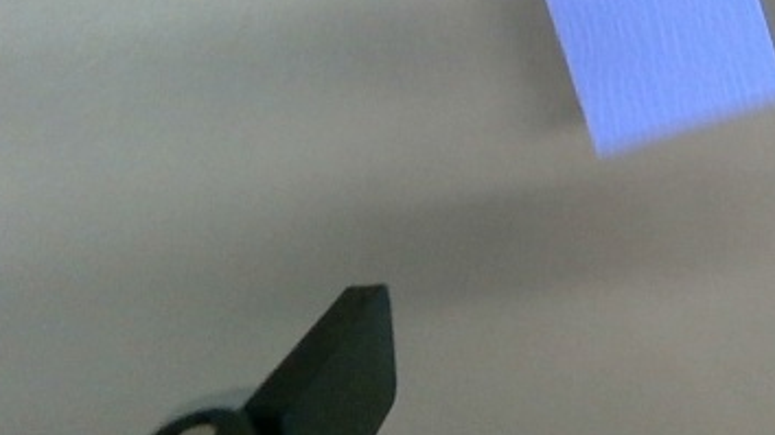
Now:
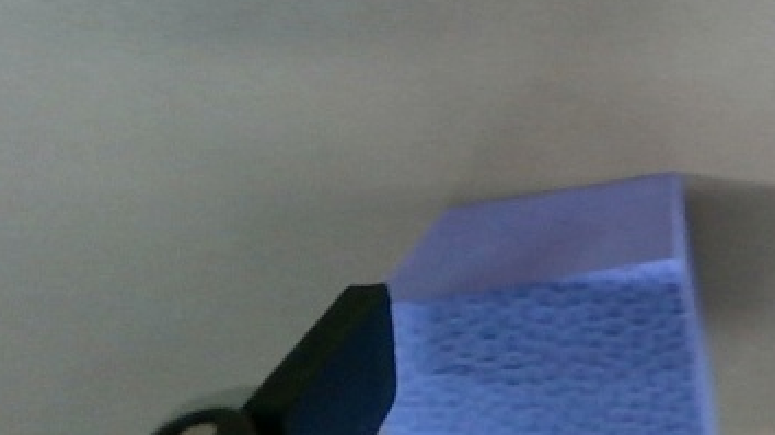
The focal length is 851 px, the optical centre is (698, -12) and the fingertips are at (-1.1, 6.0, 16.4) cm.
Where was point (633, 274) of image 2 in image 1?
out of view
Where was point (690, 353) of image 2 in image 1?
[759, 21]
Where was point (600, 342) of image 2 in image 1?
[691, 18]
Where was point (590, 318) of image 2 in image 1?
[681, 2]
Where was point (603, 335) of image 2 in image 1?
[692, 13]
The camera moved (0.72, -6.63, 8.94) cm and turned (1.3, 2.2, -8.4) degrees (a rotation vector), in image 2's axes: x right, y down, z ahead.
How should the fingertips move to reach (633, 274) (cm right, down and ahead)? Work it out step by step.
Same point in image 1: out of view, so can't triangulate
Estimated depth: about 15.8 cm
Right of the camera = (x - centre x) * depth / focal length = (633 - 698) * 15.8 / 851 = -1.2 cm
Down from the camera = (y - centre y) * depth / focal length = (274 - (-12)) * 15.8 / 851 = 5.3 cm
From the fingertips = (right, down, depth) - fingertips = (-1.2, 5.3, 15.8) - (-1.1, 6.0, 16.4) = (-0.1, -0.7, -0.6) cm
Would closing now pinch that exact spot? yes
